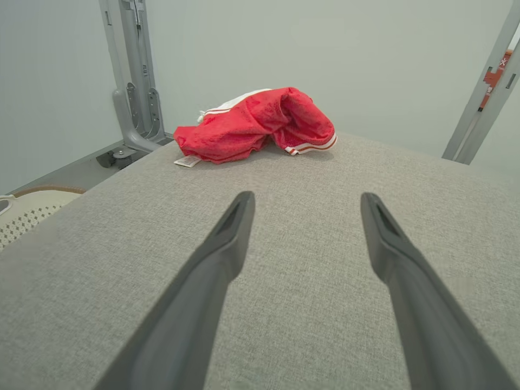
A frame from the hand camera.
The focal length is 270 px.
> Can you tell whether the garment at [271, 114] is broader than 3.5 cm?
yes
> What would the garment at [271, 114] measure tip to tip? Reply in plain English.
Somewhere around 19.3 cm.
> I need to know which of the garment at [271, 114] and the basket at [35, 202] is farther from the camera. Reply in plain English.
The basket is further.
